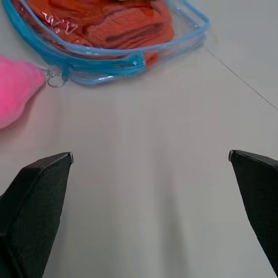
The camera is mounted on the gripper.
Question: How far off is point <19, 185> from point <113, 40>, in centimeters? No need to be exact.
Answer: They're about 21 cm apart.

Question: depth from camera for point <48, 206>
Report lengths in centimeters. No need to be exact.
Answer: It's about 8 cm away.

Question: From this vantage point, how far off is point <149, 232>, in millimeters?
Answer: Close to 171 mm.

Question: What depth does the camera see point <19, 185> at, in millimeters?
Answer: The camera is 67 mm from point <19, 185>.

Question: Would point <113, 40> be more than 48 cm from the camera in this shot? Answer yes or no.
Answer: No

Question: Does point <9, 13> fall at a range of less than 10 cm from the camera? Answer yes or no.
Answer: No

